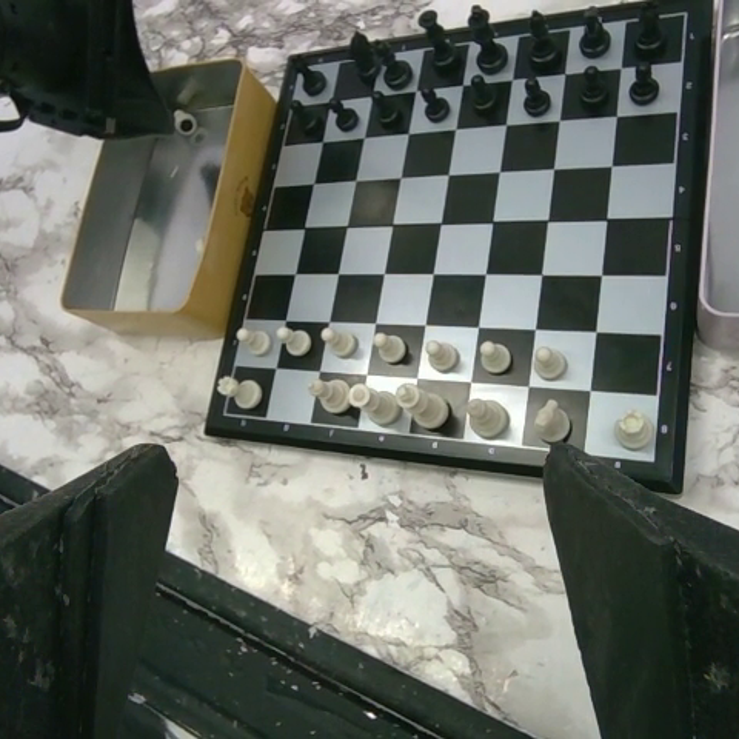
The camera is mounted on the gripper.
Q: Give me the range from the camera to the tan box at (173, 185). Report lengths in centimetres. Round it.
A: 52
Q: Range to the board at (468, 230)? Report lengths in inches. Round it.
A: 15
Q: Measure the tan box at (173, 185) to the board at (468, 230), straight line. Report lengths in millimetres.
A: 254
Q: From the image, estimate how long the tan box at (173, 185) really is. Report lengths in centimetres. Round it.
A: 20
